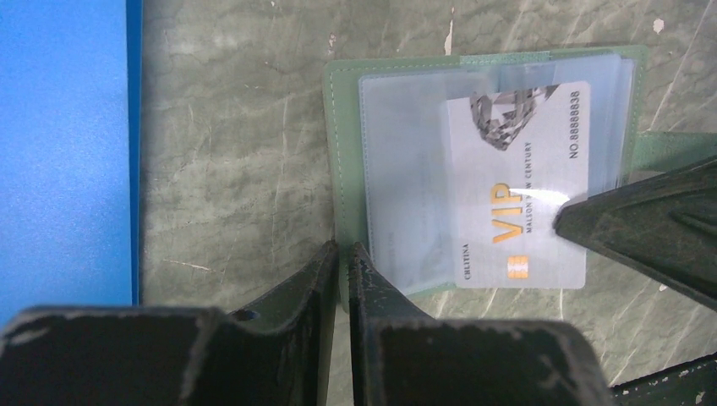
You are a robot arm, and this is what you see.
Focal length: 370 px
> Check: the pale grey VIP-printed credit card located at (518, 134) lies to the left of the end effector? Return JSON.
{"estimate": false}
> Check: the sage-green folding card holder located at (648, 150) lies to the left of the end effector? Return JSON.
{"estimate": false}
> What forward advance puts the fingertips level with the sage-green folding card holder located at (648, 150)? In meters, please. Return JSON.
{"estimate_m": 0.068}
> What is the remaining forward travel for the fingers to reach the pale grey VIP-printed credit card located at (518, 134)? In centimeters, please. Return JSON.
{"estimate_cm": 3.5}
